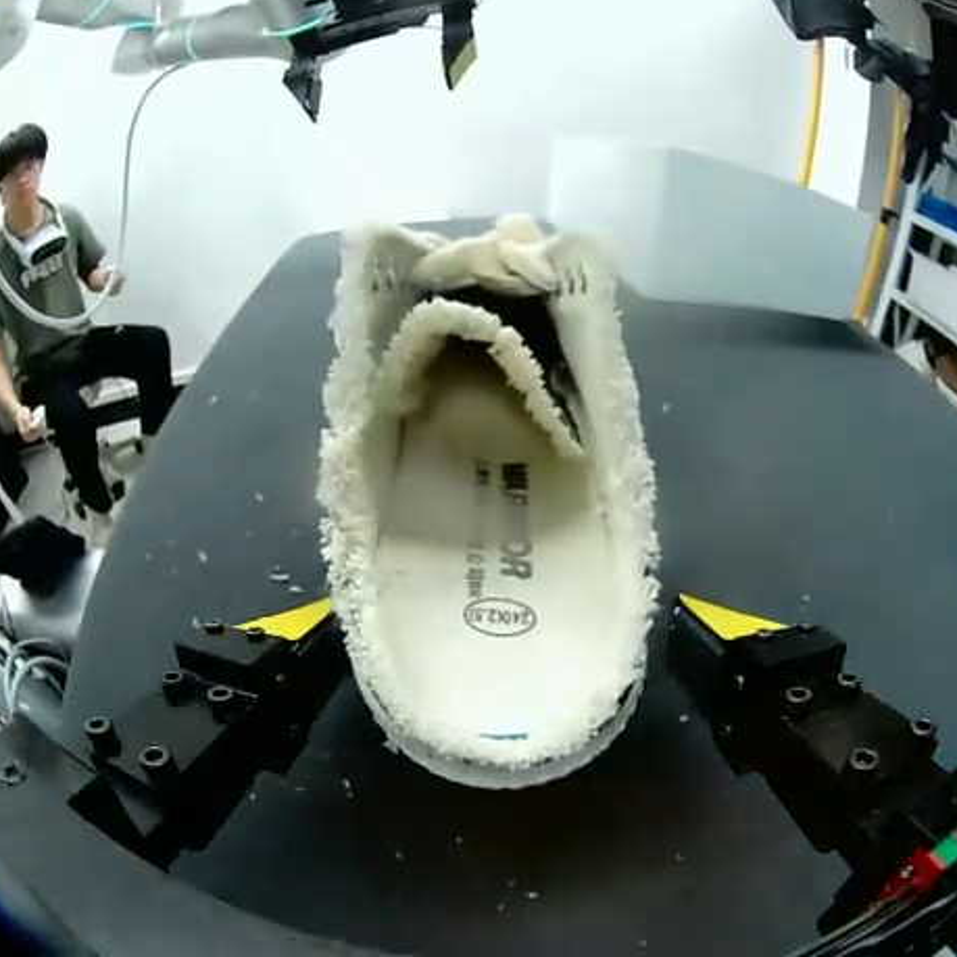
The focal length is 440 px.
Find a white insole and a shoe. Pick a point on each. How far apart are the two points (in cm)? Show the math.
White insole: pixel (497, 572), depth: about 11.4 cm
Shoe: pixel (486, 493), depth: about 13.7 cm
Difference in the image plane: about 2.0 cm
Depth difference = 13.7 - 11.4 = 2.3 cm
Total distance = sqrt(difference in the image plane^2 + depth difference^2) = sqrt(2.0^2 + 2.3^2) = 3.0 cm
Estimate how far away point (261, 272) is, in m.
1.301
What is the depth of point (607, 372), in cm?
10.8
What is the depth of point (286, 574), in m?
0.136
